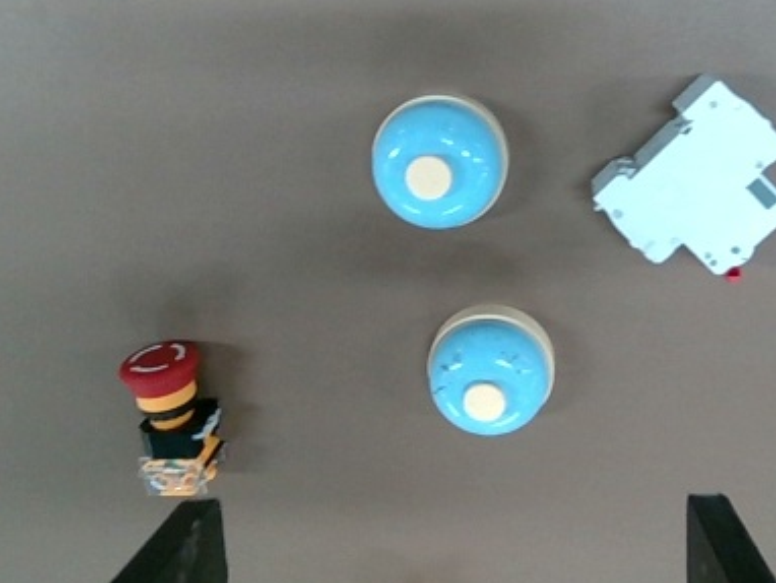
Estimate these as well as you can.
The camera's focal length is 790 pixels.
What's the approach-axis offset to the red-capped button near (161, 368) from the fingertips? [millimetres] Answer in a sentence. The remaining forward travel before the fingers are even with the red-capped button near (161, 368) is 229 mm.
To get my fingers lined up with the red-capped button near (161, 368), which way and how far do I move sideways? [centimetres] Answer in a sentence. Laterally, the red-capped button near (161, 368) lies away from the gripper tips by 16.1 cm to the left.
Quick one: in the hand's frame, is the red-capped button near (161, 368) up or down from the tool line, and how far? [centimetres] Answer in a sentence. The up/down offset of the red-capped button near (161, 368) from the tool axis, in the gripper's frame, is 4.0 cm down.
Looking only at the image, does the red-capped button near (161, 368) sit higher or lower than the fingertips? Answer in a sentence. The red-capped button near (161, 368) is higher in the image.
